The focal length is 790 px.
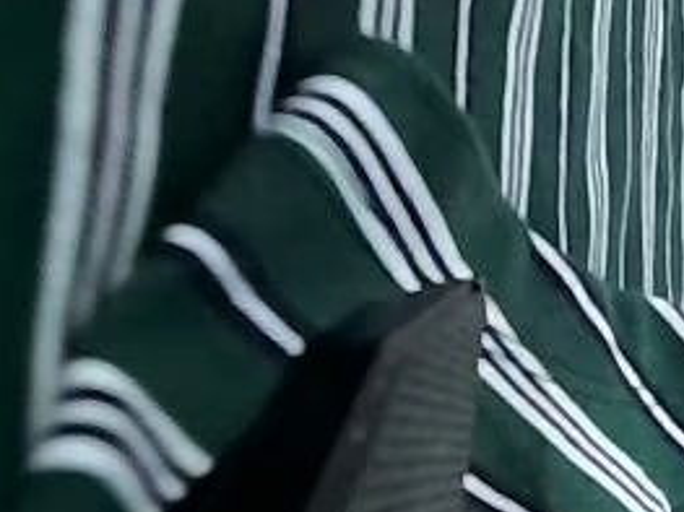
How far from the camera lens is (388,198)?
0.472ft

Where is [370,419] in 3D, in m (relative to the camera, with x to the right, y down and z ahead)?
(0.003, 0.014, 0.069)

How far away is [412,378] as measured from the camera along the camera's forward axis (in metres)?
0.08

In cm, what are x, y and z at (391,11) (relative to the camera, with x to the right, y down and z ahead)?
(1.0, -4.9, 16.0)

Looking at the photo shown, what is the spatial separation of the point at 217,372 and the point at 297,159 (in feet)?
0.12

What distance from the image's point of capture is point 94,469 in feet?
0.39

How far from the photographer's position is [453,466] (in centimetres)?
9.2

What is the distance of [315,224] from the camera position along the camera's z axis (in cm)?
13.3

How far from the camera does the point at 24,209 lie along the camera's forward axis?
0.12 meters

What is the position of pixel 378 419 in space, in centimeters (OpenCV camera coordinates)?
(0.3, 1.4, 6.9)

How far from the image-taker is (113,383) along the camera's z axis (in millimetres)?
122

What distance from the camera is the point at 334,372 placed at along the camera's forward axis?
0.248 feet

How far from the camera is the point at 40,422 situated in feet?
0.40
